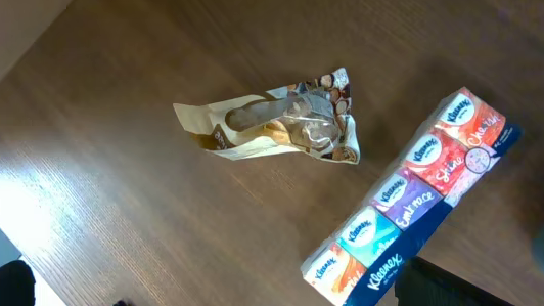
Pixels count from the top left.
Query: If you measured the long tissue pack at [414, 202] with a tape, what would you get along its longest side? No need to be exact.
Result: I'd guess 26 centimeters.
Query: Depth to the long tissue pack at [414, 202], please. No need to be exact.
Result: The depth is 34 centimeters.
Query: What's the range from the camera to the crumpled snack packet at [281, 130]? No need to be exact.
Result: 38 centimeters from the camera.
